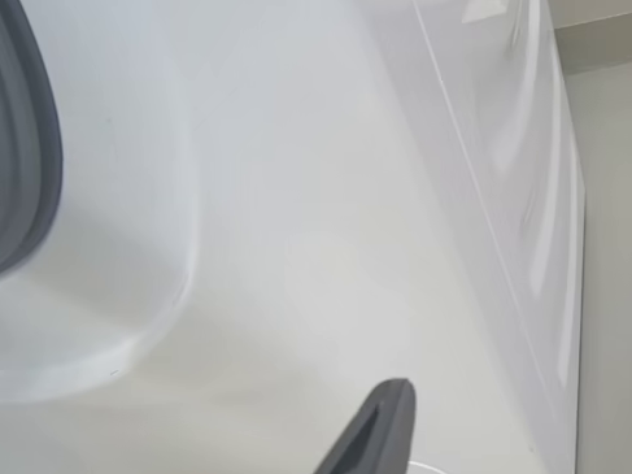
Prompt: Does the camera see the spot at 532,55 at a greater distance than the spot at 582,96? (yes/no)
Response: no

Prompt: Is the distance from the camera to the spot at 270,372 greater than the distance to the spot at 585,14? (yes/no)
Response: no

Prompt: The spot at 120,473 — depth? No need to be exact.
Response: approx. 0.46 meters

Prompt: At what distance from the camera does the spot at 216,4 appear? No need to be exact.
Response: approx. 0.22 meters

